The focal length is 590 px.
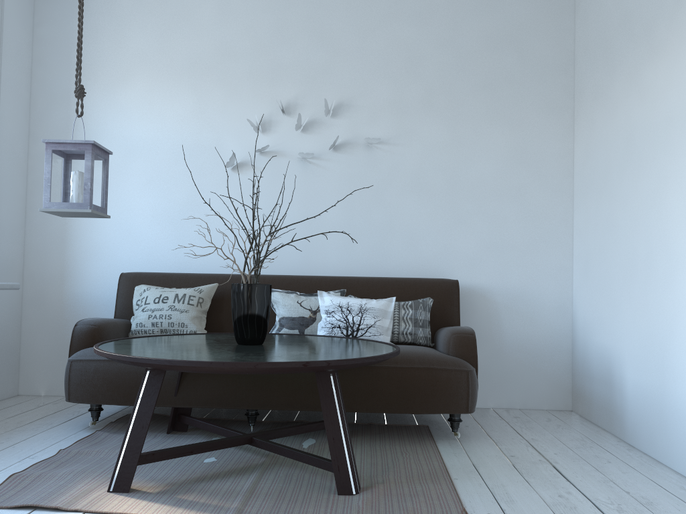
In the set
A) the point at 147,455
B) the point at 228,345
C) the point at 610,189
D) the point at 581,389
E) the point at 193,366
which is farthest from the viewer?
the point at 581,389

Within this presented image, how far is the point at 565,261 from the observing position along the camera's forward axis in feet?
12.7

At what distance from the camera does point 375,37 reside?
3976 millimetres

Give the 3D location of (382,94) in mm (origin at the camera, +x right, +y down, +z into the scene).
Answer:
(261, -1160, 3958)

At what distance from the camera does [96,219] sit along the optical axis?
3.99 meters

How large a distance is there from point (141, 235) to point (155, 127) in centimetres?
73

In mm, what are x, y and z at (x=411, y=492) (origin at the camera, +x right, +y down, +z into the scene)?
(256, 836, 2211)

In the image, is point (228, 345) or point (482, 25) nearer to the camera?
point (228, 345)

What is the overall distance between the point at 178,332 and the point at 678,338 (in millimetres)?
2552

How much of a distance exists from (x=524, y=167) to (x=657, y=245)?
130 centimetres

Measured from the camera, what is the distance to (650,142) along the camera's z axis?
2.85 m

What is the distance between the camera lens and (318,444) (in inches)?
113

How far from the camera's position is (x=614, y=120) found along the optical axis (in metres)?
3.27

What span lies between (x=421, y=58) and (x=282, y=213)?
4.56 feet

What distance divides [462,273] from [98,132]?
8.60 feet

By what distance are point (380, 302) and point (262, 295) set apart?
988 millimetres

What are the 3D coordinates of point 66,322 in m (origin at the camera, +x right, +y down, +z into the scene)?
(-1.85, 0.37, 3.98)

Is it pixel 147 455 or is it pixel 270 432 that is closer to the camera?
pixel 147 455

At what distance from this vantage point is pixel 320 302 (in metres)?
3.42

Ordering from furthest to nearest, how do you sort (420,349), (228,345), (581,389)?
(581,389) → (420,349) → (228,345)

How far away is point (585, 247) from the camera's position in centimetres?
367

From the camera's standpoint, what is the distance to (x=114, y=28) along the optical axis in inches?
159

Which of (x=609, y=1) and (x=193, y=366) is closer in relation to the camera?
(x=193, y=366)
